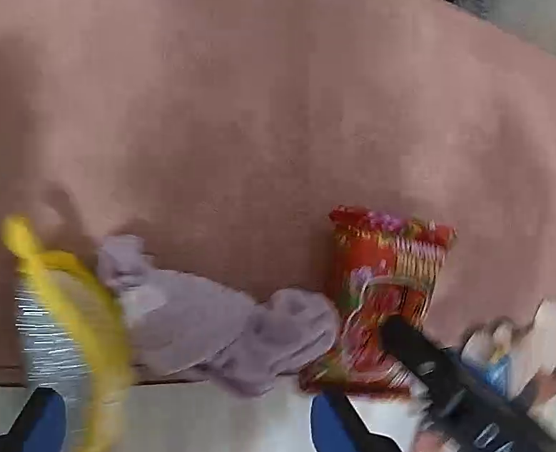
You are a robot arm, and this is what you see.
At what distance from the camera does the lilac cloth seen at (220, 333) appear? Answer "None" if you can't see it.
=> About 21.7 centimetres from the camera.
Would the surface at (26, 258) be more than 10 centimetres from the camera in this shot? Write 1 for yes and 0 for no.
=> 1
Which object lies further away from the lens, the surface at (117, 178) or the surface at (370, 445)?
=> The surface at (117, 178), I'd say.
